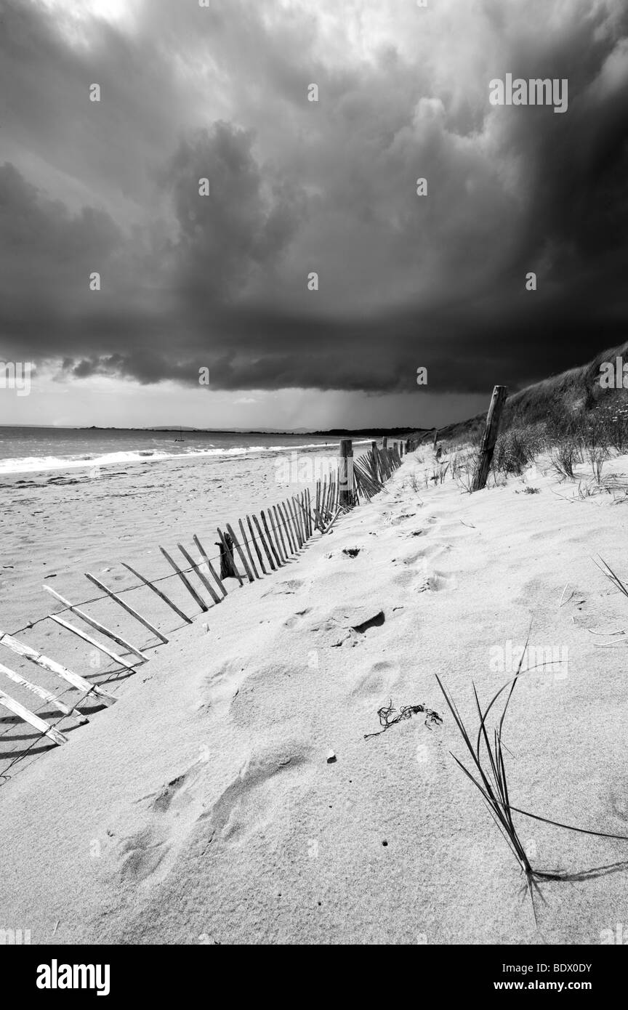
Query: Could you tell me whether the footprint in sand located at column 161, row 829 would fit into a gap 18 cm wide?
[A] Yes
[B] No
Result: A
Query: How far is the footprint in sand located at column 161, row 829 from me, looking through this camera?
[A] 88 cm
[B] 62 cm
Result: A
